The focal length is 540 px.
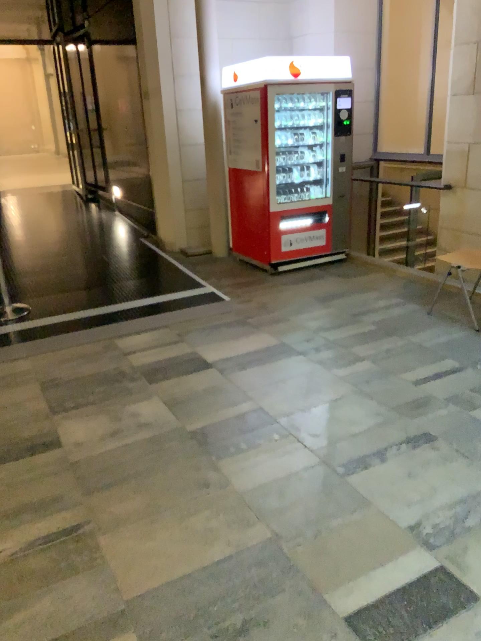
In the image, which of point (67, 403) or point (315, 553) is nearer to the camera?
point (315, 553)

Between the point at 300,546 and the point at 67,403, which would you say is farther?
the point at 67,403

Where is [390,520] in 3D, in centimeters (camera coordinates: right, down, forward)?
(60, 83, 213)

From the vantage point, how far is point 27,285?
4941 millimetres

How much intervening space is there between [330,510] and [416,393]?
1.15 m

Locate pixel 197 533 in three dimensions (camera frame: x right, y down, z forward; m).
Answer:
(-0.16, 0.87, 2.12)

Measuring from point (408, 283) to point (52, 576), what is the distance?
3926 mm

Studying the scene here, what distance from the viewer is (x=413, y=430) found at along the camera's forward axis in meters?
2.73

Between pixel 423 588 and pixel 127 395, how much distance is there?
199 cm

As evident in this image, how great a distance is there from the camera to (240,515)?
7.23 ft

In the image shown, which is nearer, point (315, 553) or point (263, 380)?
point (315, 553)

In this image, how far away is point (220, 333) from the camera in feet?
13.5

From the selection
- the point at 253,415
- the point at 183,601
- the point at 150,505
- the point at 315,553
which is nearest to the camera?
the point at 183,601

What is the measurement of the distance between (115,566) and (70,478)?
2.06 ft

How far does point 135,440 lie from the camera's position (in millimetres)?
2779

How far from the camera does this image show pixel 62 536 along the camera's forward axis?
2145 mm

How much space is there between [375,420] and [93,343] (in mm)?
2242

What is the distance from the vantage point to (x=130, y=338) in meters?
4.12

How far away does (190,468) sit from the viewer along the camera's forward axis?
8.32 feet

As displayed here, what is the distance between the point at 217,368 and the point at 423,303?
1.94m

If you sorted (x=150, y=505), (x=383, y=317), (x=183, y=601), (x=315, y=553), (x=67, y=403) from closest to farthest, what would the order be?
(x=183, y=601) → (x=315, y=553) → (x=150, y=505) → (x=67, y=403) → (x=383, y=317)

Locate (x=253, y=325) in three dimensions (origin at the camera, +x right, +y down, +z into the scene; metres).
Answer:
(0.11, 0.10, 4.22)

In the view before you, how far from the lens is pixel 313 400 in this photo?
10.1 feet
